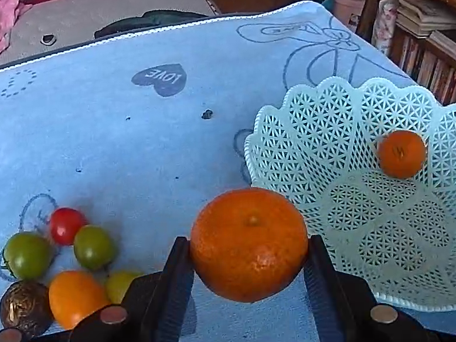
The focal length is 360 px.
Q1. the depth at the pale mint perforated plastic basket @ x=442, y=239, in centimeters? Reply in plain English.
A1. In this image, the depth of the pale mint perforated plastic basket @ x=442, y=239 is roughly 22.9 cm.

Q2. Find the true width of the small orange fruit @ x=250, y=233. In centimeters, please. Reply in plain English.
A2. Side to side, the width of the small orange fruit @ x=250, y=233 is about 3.6 cm.

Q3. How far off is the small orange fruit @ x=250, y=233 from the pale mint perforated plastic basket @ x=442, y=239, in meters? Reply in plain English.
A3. The distance separating the pale mint perforated plastic basket @ x=442, y=239 and the small orange fruit @ x=250, y=233 is roughly 0.192 m.

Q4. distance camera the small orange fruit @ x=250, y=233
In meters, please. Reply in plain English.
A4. The small orange fruit @ x=250, y=233 sits 0.103 m from the camera.

